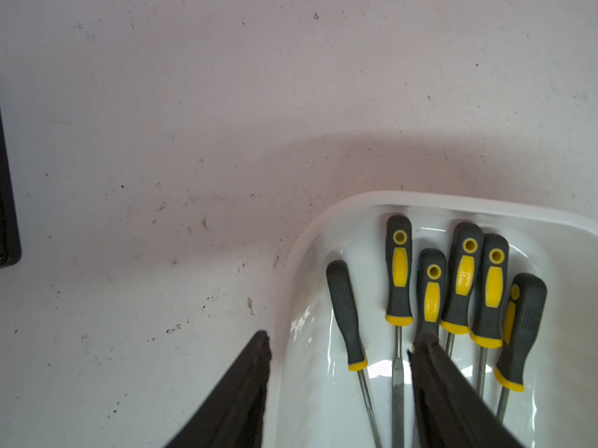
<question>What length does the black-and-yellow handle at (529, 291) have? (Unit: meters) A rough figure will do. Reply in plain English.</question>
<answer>The object referred to as the black-and-yellow handle at (529, 291) is roughly 0.06 m long.</answer>
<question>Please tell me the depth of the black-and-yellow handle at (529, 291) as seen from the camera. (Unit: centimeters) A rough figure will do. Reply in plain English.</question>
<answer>Measured from the camera, the black-and-yellow handle at (529, 291) is 16 cm away.</answer>
